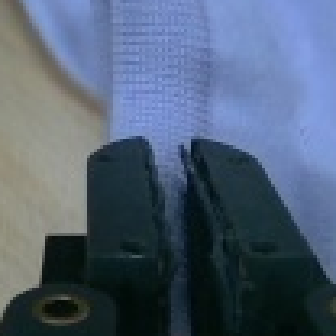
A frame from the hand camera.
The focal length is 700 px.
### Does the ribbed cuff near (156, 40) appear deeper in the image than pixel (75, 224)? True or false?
false

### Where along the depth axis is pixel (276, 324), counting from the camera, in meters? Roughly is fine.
0.07 m

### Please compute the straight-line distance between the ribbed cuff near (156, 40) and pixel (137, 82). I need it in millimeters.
7 mm

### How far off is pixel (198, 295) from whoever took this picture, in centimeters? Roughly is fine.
9 cm

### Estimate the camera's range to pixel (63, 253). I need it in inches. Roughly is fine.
3 in

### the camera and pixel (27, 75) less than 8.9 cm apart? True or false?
false

